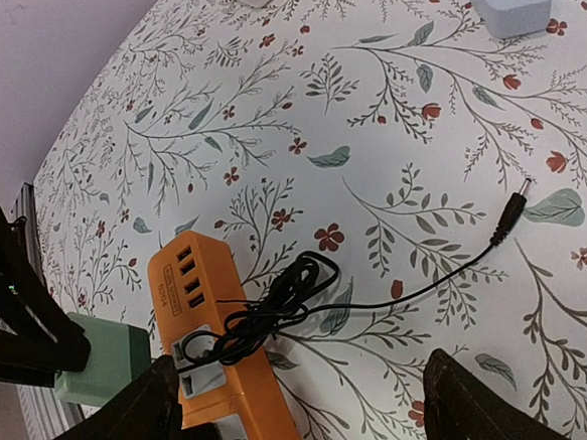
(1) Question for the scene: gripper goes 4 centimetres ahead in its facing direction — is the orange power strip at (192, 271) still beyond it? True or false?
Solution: True
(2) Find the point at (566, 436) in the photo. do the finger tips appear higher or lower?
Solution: Higher
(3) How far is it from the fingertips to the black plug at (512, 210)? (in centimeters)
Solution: 11.9 centimetres
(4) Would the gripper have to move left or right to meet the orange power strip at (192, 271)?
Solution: Left
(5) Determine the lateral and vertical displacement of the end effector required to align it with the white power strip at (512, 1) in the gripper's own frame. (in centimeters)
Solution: Right by 12.6 centimetres and up by 12.7 centimetres
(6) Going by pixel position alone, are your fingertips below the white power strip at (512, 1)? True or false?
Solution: True
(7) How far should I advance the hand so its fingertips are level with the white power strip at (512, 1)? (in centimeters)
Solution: 12.1 centimetres
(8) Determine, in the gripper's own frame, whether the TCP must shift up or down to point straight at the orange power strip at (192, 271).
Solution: Down
